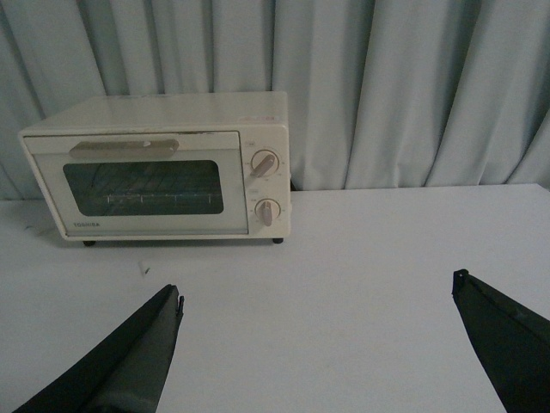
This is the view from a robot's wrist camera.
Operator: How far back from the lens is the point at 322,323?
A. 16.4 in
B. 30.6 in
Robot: A.
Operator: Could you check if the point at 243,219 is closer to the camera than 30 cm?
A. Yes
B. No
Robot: B.
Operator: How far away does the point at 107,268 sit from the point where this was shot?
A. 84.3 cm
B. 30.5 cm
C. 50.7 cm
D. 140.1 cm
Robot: C.
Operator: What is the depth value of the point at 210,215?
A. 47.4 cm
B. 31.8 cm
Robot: A.
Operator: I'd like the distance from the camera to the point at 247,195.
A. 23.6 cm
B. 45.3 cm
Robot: B.
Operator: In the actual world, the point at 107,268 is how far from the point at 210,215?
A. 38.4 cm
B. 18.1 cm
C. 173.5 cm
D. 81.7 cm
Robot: B.
